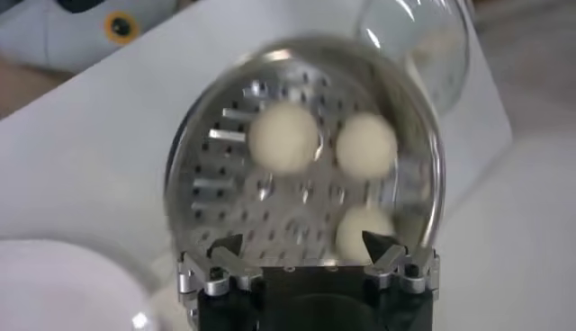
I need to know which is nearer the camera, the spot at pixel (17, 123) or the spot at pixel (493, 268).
the spot at pixel (17, 123)

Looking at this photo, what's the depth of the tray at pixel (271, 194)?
approximately 335 millimetres

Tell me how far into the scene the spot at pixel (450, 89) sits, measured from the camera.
approximately 623 millimetres

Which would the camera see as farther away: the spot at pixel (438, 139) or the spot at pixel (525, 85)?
the spot at pixel (525, 85)

